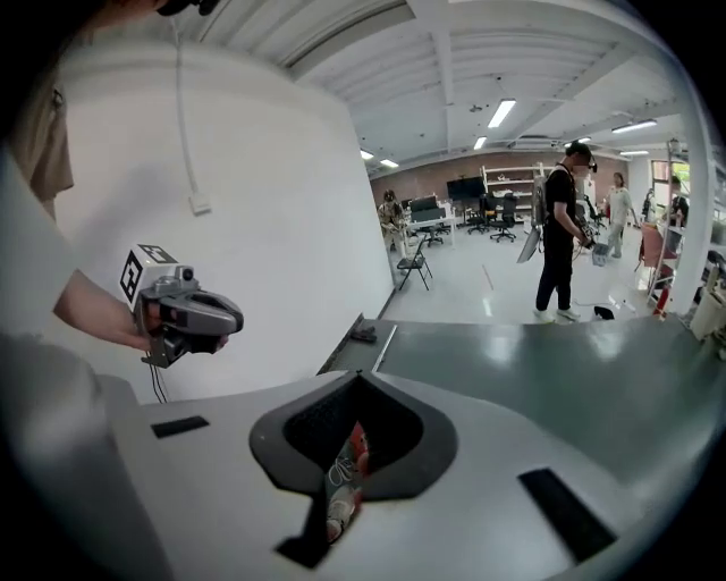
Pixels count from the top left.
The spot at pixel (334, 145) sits 4.6 ft from the camera.
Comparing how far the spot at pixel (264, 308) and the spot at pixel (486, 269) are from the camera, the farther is the spot at pixel (486, 269).
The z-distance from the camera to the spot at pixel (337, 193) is 4.8 ft.
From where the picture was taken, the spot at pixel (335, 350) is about 4.6 ft away.
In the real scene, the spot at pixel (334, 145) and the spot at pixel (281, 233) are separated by 3.8 ft, point to point.
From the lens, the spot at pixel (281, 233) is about 3.2 ft away.
